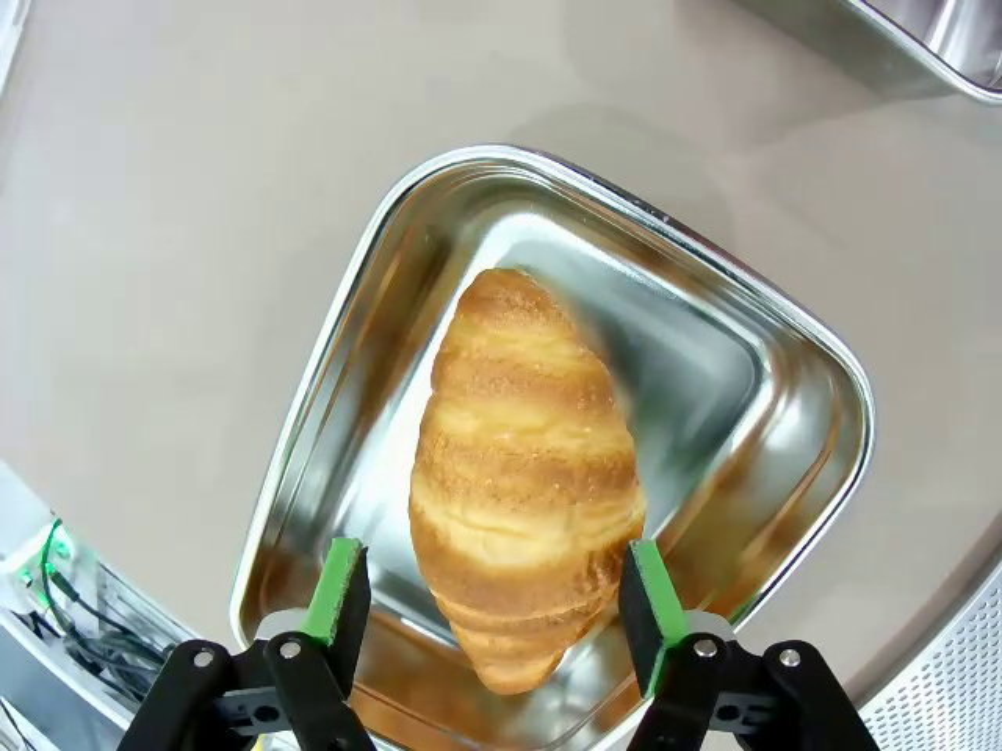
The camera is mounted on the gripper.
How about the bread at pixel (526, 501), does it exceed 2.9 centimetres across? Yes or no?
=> yes
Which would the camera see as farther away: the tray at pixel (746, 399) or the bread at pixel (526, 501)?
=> the tray
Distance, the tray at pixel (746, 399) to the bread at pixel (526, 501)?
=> 7.8 centimetres
